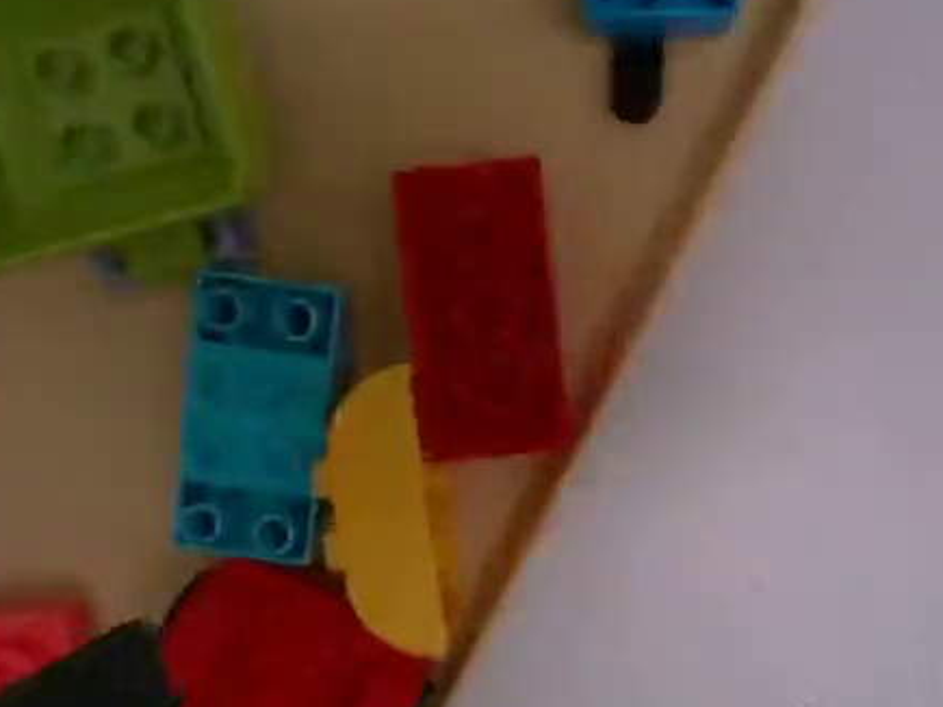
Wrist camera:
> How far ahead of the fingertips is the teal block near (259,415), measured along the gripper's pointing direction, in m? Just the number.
0.094
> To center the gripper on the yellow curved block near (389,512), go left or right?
left
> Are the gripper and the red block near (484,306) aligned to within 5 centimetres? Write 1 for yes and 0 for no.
1
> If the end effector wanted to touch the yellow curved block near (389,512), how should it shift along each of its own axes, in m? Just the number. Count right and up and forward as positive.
-0.041, -0.037, 0.078
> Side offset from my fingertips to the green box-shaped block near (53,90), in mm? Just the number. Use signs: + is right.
-110
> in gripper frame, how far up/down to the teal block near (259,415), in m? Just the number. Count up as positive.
-0.022
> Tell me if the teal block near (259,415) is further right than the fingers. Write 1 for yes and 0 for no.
0
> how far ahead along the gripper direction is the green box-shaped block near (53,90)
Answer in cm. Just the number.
11.1
